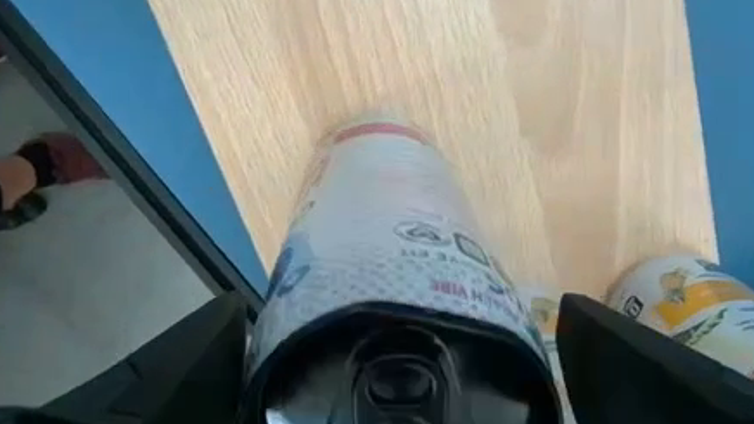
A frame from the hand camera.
If you traced a finger across the picture starting from its left side, would it hit the upright can at pixel column 395, row 345 after the yellow-labelled can at pixel column 715, row 334?
A) no B) yes
A

If you sort the upright can at pixel column 395, row 345 and the yellow-labelled can at pixel column 715, row 334 by x ascending, which is at index 0, the upright can at pixel column 395, row 345 or the yellow-labelled can at pixel column 715, row 334?
A) the upright can B) the yellow-labelled can
A

Imagine walking toward the camera from a point far beyond both objects along its line of sight. Which would you reach second, the upright can at pixel column 395, row 345 or the yellow-labelled can at pixel column 715, row 334?
A) the upright can B) the yellow-labelled can
A

